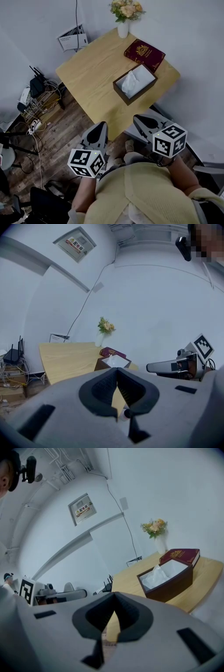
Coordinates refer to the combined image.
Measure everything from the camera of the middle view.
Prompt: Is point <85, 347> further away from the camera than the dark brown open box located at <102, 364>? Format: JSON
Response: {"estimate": true}

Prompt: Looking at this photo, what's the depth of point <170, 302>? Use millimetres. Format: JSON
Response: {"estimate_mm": 487}

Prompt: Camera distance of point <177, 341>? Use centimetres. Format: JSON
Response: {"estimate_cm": 43.3}

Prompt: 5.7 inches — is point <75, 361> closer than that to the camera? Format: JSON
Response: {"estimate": false}

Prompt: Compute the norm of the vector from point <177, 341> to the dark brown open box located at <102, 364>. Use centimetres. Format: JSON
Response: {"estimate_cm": 64.7}

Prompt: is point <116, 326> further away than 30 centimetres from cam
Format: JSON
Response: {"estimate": true}

